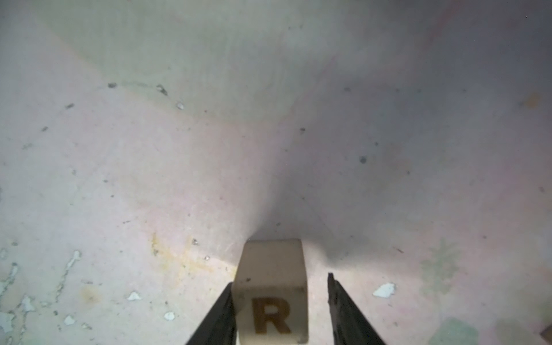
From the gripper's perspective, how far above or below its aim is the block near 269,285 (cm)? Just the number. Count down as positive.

-1.9

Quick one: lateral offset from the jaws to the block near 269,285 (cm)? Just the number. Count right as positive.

-0.8

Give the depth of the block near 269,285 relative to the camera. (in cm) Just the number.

7.5

